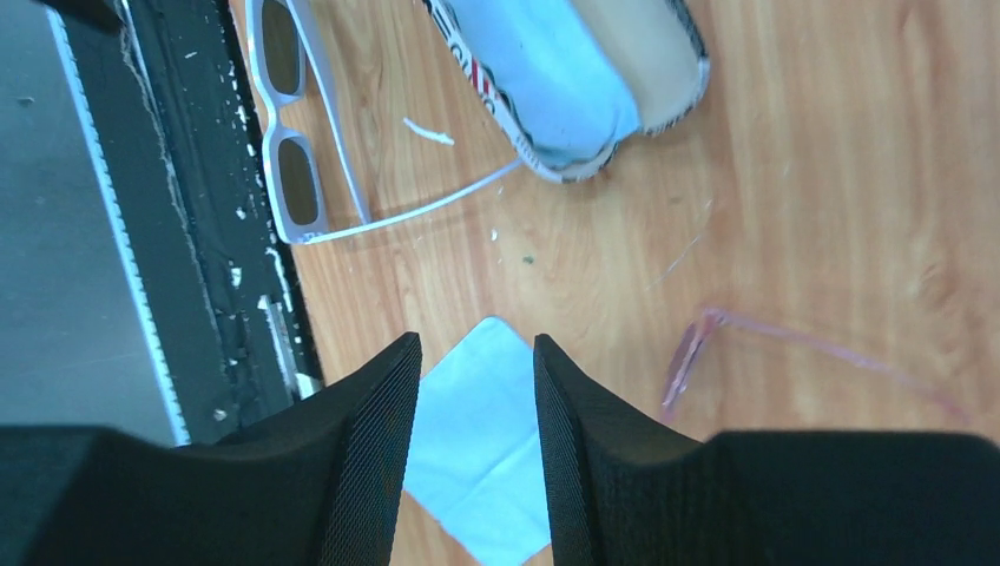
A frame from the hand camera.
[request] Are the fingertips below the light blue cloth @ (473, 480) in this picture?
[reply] no
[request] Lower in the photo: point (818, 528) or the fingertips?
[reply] point (818, 528)
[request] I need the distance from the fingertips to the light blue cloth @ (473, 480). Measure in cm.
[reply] approx 22.0cm
